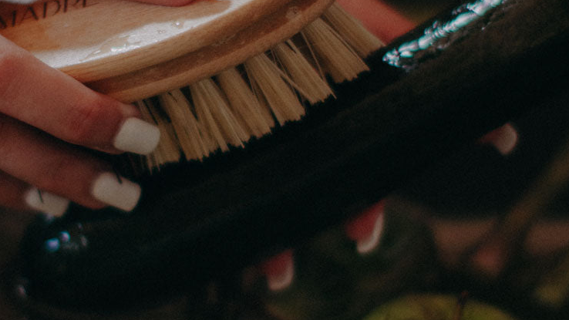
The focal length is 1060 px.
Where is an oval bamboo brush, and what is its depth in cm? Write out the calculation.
Pixel: (207, 38)
Endpoints: (0, 31), (360, 24)
Size in the image = sqrt((360 - 0)**2 + (31 - 24)**2) = 360 px
True size ~ 9.6 cm
Distance from the camera = focal length * true size / size in the image = 1060 * 9.6 / 360 = 28.3 cm
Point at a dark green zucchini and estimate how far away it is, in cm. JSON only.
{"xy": [332, 145], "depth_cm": 31.1}
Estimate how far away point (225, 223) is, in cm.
31.9
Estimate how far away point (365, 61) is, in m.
0.32
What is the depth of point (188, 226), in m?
0.32
